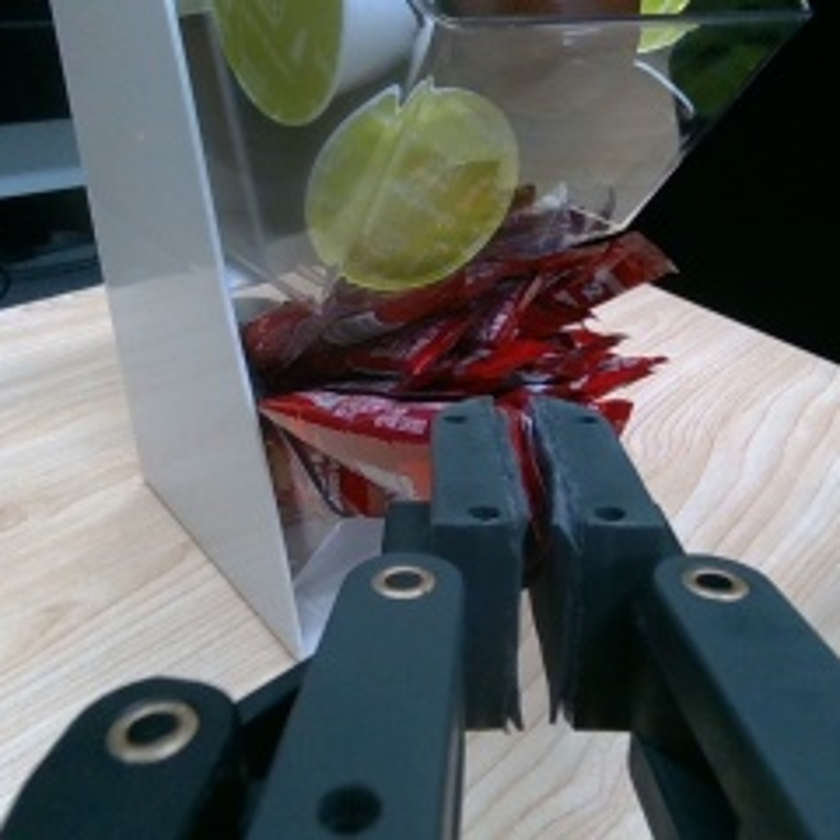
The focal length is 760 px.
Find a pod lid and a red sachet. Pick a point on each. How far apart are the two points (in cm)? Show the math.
Pod lid: at (414, 187), depth ≈ 17.2 cm
Red sachet: at (351, 428), depth ≈ 16.7 cm
Offset in the image plane ≈ 5.6 cm
Depth offset = 17.2 - 16.7 = 0.5 cm
Total distance = sqrt(offset in the image plane^2 + depth offset^2) = sqrt(5.6^2 + 0.5^2) = 5.6 cm
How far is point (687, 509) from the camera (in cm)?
34.1
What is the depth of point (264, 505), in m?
0.231
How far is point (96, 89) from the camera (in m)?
0.220
